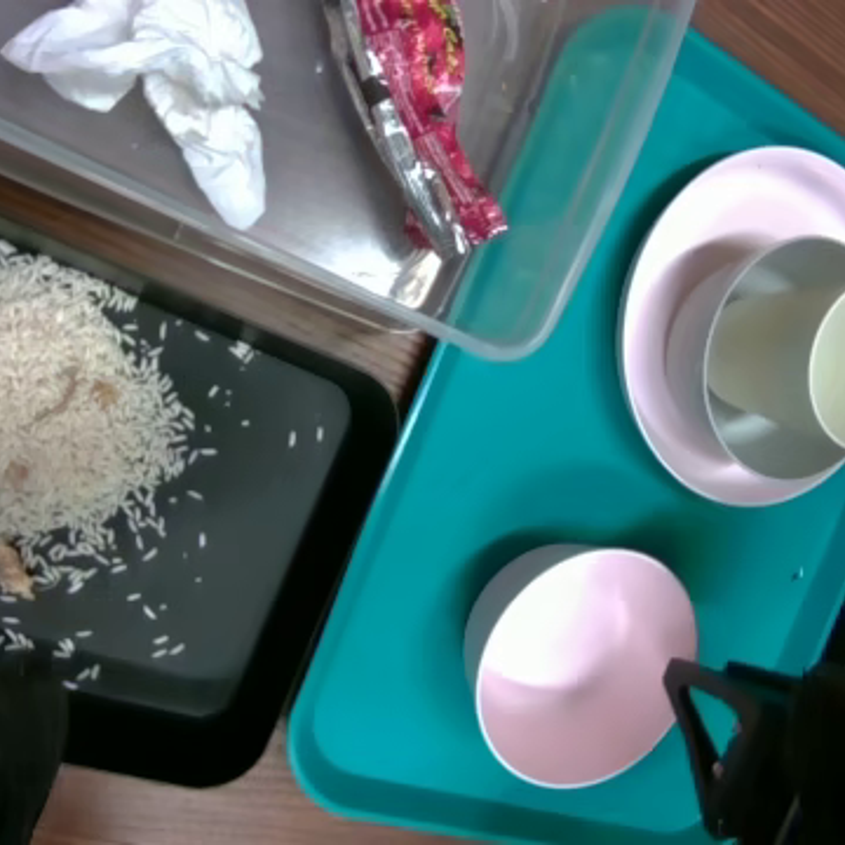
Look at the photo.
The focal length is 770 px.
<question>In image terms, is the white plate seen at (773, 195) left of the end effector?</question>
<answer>No.</answer>
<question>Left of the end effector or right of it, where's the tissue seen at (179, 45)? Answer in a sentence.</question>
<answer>The side of the gripper that the tissue seen at (179, 45) is on is the left.</answer>
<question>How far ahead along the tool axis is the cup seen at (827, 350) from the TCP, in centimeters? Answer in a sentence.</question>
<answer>Counting only the direction the gripper points, the cup seen at (827, 350) is ahead of the jaw tips by 22.9 cm.</answer>
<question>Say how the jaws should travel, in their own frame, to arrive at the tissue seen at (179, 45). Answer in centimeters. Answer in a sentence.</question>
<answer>Measured from the fingertips in gripper coordinates, the tissue seen at (179, 45) lies 8.1 cm to the left, 7.4 cm up and 20.4 cm forward.</answer>
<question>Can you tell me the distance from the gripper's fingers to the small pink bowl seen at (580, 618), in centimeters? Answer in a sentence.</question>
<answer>Right now, the small pink bowl seen at (580, 618) is 32.4 cm from the gripper tips.</answer>
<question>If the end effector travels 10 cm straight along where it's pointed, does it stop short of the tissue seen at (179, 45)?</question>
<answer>Yes.</answer>
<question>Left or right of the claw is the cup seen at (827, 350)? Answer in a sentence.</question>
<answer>Relative to my fingers, the cup seen at (827, 350) is on my right.</answer>
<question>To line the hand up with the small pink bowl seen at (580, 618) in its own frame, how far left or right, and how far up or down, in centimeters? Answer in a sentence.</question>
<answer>Aligning the claw with the small pink bowl seen at (580, 618) in the end effector's frame takes 8.0 cm to the right and 19.6 cm down.</answer>
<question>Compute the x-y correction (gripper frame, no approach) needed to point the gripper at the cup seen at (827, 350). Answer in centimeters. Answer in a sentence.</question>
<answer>In gripper coordinates, pointing the fingers straight at the cup seen at (827, 350) calls for a shift of 16.7 cm to the right and 4.0 cm down.</answer>
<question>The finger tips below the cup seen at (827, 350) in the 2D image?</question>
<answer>Yes.</answer>
